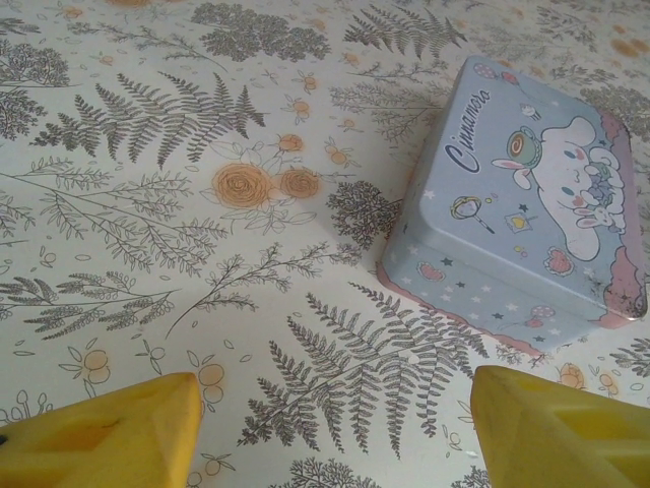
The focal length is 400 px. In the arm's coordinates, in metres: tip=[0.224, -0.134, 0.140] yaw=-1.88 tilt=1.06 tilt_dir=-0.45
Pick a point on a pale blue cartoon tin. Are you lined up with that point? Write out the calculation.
Pale blue cartoon tin: at (515, 239)
Going straight down, the gripper lands at: (276, 452)
Offset right in the image ≈ 0.109 m
Offset up in the image ≈ 0.092 m
Image right, in the arm's axes = (cos(yaw), sin(yaw)) = (cos(-1.88), sin(-1.88)) = (-0.304, -0.953)
Image up, in the arm's axes = (-sin(yaw), cos(yaw)) = (0.953, -0.304)
Move = offset right × image right + offset up × image up = 0.109 × (-0.304, -0.953) + 0.092 × (0.953, -0.304) = (0.055, -0.132) m
New position = tip + move = (0.224, -0.134) + (0.055, -0.132) = (0.279, -0.266) m
Distance to move = √(0.055² + (-0.132)²) = 0.143 m
Lined up (within 0.02 m)? 0.143 ≥ 0.02, so no
